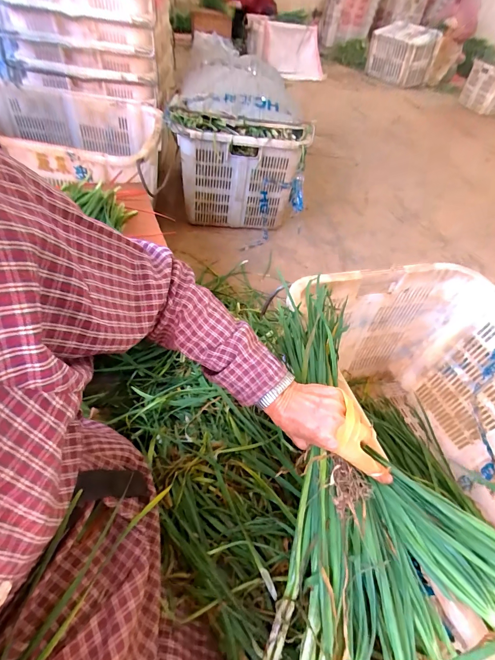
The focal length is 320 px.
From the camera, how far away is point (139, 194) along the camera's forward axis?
87.2cm

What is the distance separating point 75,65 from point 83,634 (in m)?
1.43

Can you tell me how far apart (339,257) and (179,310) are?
3.475 feet

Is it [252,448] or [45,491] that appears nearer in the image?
[45,491]

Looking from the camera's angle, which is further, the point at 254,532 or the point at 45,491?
the point at 254,532

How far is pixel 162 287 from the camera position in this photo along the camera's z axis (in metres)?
0.35

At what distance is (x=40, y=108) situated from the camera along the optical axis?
107.0 cm

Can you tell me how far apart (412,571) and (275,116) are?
116.4cm

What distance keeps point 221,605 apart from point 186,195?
1.21 m

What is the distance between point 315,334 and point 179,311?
197 millimetres

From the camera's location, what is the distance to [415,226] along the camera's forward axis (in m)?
1.44

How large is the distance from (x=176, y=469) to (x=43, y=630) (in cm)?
22.0

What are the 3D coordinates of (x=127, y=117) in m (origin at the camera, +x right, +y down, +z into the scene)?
(-0.416, -0.734, 1.118)

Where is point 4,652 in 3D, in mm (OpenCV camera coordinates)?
(-190, 251, 252)

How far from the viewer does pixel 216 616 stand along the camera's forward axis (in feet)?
1.19

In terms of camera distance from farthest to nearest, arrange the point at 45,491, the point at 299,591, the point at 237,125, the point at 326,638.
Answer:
the point at 237,125
the point at 299,591
the point at 326,638
the point at 45,491

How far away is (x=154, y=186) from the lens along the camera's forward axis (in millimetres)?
1075

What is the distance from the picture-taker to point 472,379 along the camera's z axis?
0.73 meters

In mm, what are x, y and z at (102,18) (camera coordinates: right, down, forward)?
(-442, -946, 982)

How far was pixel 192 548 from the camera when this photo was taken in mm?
393

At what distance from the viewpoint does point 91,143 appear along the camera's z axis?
3.771ft

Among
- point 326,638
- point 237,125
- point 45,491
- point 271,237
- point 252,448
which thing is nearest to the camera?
point 45,491
